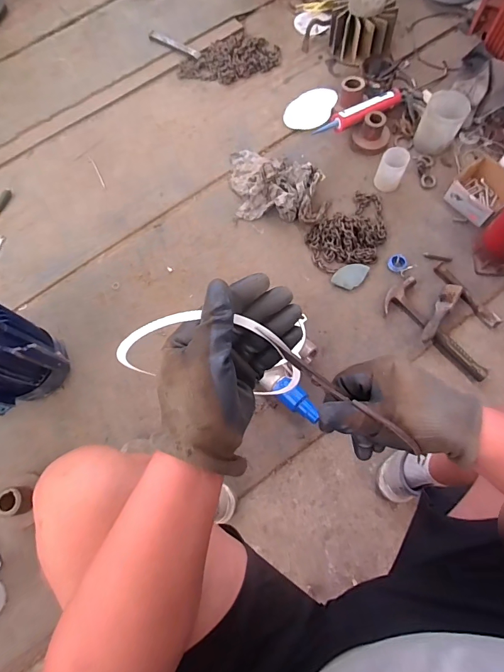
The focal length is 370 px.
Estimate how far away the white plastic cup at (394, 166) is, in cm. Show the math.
Edges: (401, 146), (381, 191)
True span across the view ≈ 14.9 cm
Span in pixels = √((401 − 381)² + (191 − 146)²) = 49 px
Distance = focal length × true span ÷ span in pixels = 370 × 14.9 ÷ 49 = 112.5 cm
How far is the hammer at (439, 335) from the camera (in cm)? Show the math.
Edges: (385, 297), (488, 374)
True span across the view ≈ 34.3 cm
Span in pixels = √((488 − 385)² + (374 − 297)²) = 129 px
Distance = focal length × true span ÷ span in pixels = 370 × 34.3 ÷ 129 = 98.4 cm
